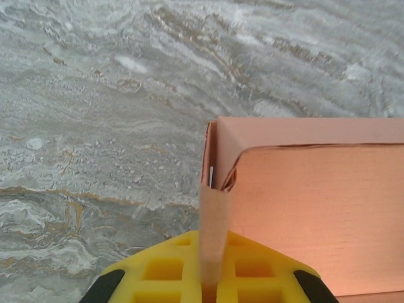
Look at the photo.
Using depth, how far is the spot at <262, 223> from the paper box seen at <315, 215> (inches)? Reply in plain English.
approx 0.9in
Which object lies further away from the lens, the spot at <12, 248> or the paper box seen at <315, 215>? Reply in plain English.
It would be the spot at <12, 248>.
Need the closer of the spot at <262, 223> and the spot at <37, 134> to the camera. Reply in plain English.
That's the spot at <262, 223>.
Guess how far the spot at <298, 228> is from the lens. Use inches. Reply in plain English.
Its depth is about 4.2in.
